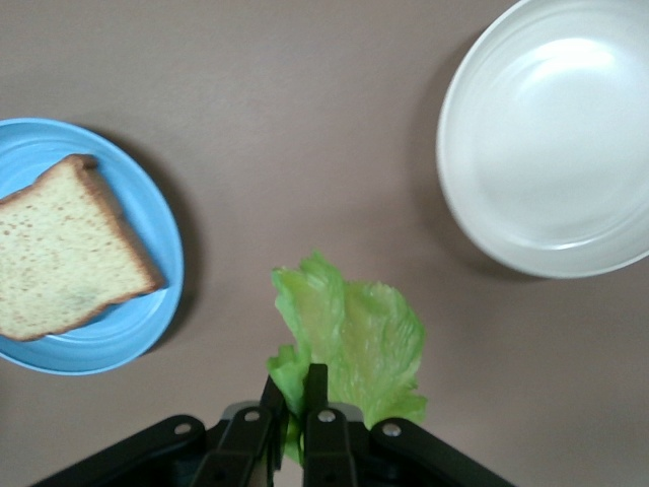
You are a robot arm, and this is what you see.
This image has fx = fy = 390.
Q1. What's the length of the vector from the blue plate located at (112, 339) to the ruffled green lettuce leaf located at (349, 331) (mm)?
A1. 256 millimeters

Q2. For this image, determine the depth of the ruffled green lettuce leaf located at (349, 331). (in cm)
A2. 16.4 centimeters

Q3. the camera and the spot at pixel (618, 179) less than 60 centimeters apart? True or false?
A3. true

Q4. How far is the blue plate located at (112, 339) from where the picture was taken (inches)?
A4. 12.9 inches

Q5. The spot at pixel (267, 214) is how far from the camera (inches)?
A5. 12.2 inches

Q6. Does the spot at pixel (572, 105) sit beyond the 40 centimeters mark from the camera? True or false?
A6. false

